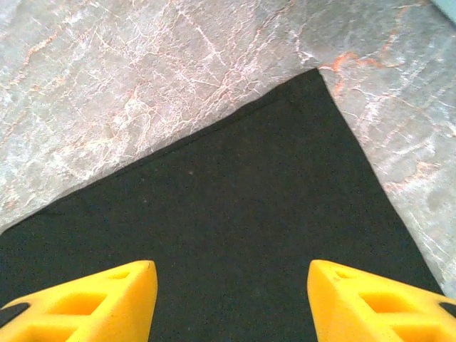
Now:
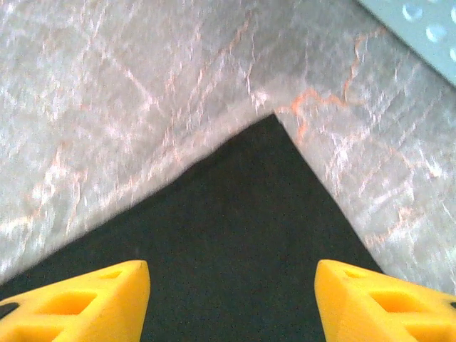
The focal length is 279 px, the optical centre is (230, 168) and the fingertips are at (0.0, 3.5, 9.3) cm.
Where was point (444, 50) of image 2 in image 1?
out of view
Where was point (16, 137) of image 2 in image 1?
[105, 74]
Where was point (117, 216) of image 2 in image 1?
[178, 143]
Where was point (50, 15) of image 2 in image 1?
out of view
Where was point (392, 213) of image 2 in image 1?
[411, 165]
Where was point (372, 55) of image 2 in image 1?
[412, 24]
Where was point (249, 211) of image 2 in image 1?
[286, 150]
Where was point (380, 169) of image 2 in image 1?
[405, 126]
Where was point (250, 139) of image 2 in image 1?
[293, 89]
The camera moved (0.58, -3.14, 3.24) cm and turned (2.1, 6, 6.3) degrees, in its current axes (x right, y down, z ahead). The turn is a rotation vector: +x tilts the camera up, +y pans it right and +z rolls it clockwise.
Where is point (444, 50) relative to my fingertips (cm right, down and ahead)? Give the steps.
Match in image 1: out of view, so can't triangulate
Depth ≈ 13.1 cm
Right of the camera ≈ 10.2 cm
Down from the camera ≈ -5.6 cm
From the fingertips = (right, down, depth) - fingertips = (10.2, -5.6, 13.1) - (0.0, 3.5, 9.3) = (10.2, -9.1, 3.8) cm
Between the fingers? no
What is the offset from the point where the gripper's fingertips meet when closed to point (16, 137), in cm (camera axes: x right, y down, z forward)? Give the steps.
Match in image 1: (105, 74)
Lens distortion: small
Corrected for the turn = (105, 74) rotated by (-2.1, -6, -6.3) degrees = (60, 97)
Shift in x = 60 - 16 = 44 px
Pixels from centre = 60 - 230 = -170 px
Depth = (focal length × move right - pixels from centre × move ahead) / shift = (279 × 0.58 - (-170) × 3.24) / 44 = (161.82 - (-550.8)) / 44 = 712.62 / 44 = 16.2 cm
Right of the camera ≈ -12.6 cm
Down from the camera ≈ -1.8 cm
From the fingertips = (right, down, depth) - fingertips = (-12.6, -1.8, 16.2) - (0.0, 3.5, 9.3) = (-12.6, -5.3, 6.9) cm
Between the fingers? no
